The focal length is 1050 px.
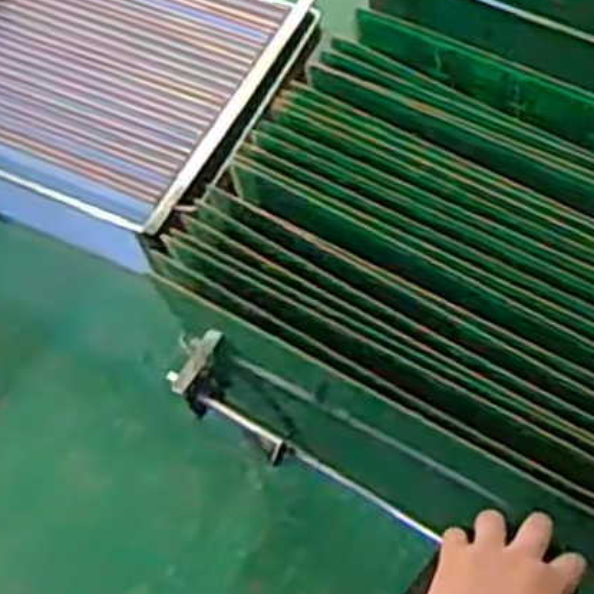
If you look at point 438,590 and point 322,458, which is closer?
point 438,590

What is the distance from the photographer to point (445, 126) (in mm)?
1022

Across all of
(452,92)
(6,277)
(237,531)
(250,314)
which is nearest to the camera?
(452,92)

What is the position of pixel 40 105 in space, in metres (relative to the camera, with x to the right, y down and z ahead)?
(-0.360, -0.272, 1.514)

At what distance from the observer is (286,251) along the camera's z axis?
3.610 ft

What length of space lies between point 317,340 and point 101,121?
23.49 inches

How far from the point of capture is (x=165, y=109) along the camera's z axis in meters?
1.572

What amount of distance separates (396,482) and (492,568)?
1.420 ft

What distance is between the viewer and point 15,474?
1422 millimetres

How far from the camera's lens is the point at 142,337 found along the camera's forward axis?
4.813 ft

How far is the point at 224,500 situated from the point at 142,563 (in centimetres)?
11.8

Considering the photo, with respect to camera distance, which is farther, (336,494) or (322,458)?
(336,494)

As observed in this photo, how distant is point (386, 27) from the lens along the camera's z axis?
1033mm

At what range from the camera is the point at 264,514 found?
1.304m

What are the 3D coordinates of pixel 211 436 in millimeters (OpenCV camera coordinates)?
(-104, 172, 1322)

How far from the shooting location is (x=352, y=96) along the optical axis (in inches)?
40.49

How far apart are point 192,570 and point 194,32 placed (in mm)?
774

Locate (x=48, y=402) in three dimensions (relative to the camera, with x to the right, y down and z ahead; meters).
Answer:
(-0.336, 0.142, 1.472)

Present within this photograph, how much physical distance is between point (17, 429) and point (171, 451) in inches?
9.58

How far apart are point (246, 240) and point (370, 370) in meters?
0.190

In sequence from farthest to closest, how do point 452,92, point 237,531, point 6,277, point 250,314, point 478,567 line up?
point 6,277
point 237,531
point 250,314
point 452,92
point 478,567

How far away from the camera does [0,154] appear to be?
1.492m

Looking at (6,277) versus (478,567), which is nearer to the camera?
(478,567)
